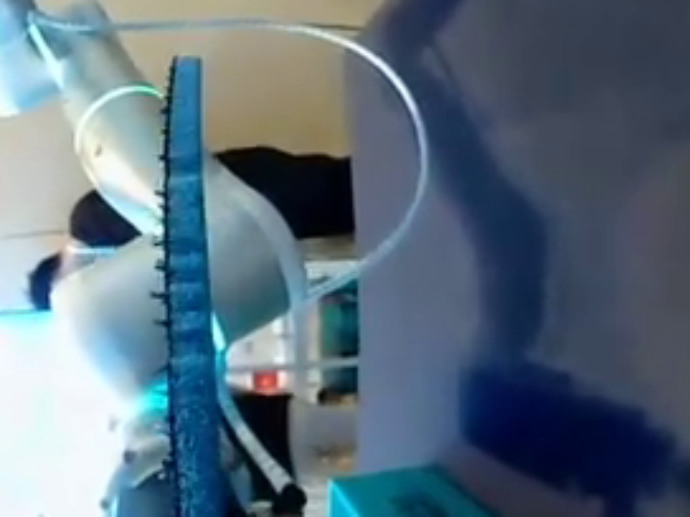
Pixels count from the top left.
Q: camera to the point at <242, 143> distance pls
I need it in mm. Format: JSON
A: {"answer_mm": 2013}
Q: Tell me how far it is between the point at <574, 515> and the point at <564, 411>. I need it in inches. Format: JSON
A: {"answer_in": 3.5}
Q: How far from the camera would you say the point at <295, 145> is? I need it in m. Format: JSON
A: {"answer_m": 2.072}
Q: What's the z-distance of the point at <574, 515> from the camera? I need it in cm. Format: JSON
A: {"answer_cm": 39.1}
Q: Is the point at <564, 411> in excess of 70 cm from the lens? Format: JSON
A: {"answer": false}
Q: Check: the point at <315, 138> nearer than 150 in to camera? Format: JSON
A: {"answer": true}
